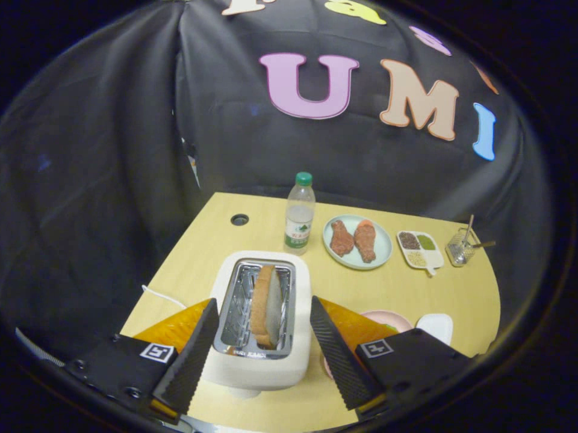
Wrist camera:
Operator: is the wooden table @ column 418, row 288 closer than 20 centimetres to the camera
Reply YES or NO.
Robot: NO.
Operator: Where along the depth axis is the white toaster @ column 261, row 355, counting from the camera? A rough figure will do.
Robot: About 15 centimetres.
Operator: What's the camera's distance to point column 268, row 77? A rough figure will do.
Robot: About 53 centimetres.
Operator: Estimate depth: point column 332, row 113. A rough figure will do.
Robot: About 60 centimetres.
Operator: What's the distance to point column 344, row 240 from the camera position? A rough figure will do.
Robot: About 52 centimetres.
